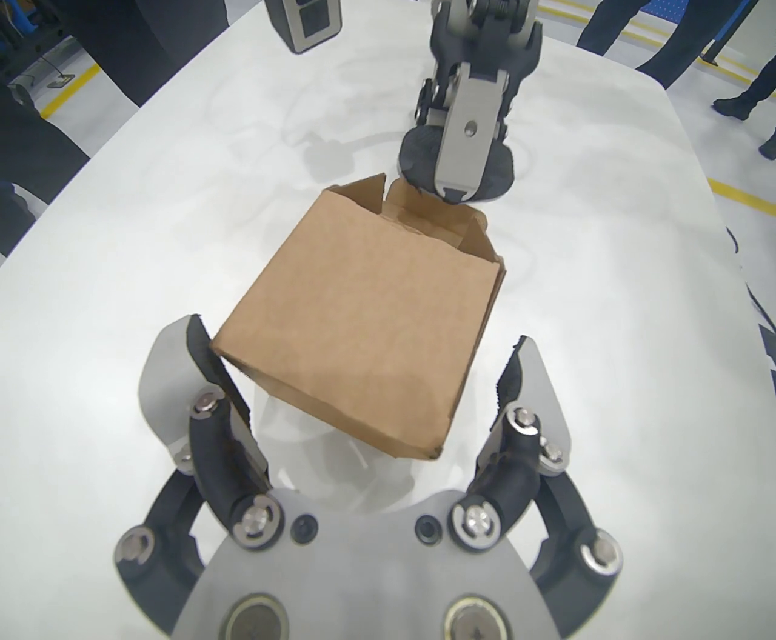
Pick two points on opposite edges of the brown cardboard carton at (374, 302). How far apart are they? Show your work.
Physical size ≈ 7.7 cm
Opposite edges: (275, 254), (474, 352)
Apparent size = sqrt((474 - 275)^2 + (352 - 254)^2) = 222 px
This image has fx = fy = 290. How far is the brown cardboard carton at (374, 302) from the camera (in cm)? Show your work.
Depth = focal length * physical size / apparent size = 290 * 7.7 / 222 = 10.1 cm
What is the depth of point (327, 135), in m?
0.256
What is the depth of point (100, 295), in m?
0.178
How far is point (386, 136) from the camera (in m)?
0.262
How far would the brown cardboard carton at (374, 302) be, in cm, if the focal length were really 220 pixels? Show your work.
Depth = focal length * physical size / apparent size = 220 * 7.7 / 222 = 7.6 cm
